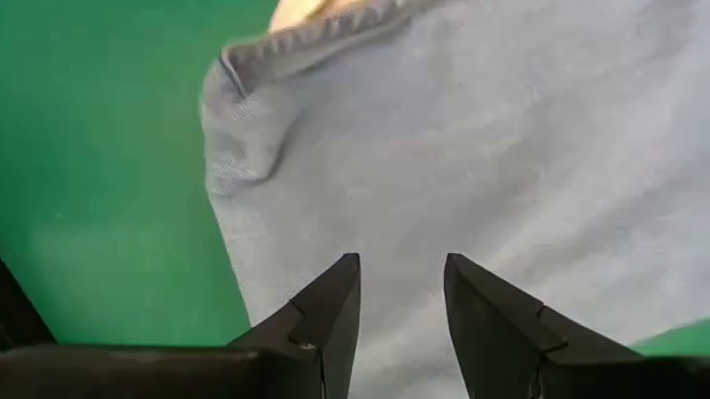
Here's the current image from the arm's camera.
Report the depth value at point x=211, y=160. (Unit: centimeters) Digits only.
18.9
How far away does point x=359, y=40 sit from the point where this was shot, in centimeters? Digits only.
18.8
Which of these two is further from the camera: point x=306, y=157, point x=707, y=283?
point x=707, y=283
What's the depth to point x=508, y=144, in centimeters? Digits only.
20.4
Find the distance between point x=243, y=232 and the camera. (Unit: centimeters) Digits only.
19.5
